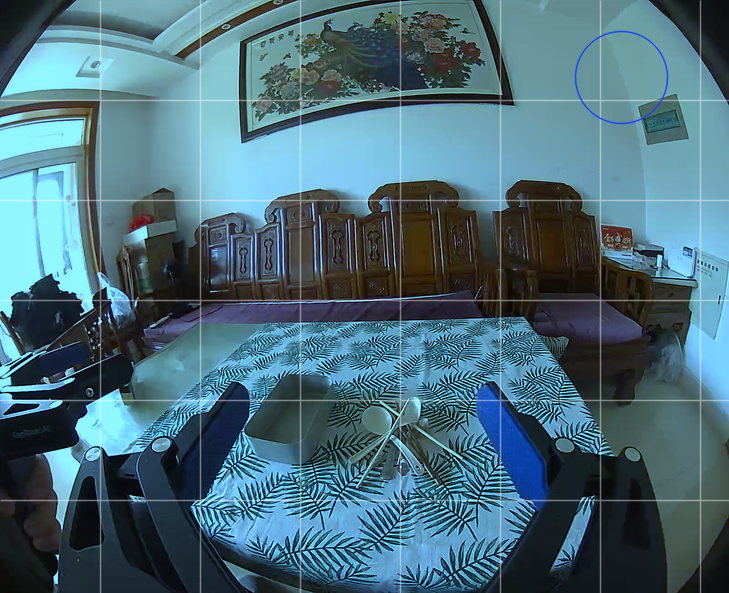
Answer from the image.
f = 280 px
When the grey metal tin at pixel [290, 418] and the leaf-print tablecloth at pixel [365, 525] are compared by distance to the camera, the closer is the leaf-print tablecloth.
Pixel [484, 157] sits 4.3 feet from the camera.
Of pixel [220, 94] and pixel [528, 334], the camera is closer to pixel [528, 334].
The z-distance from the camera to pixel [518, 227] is 4.4 feet.
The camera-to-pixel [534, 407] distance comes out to 1.5 feet.
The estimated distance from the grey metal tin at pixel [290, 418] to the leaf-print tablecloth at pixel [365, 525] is 0.9 feet.
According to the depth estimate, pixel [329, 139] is 4.9 feet from the camera.
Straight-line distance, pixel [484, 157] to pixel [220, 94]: 6.4 feet.
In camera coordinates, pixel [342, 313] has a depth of 4.5 feet.
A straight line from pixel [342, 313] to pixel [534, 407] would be 3.4 feet long.
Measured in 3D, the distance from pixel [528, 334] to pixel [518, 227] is 2.9 feet.
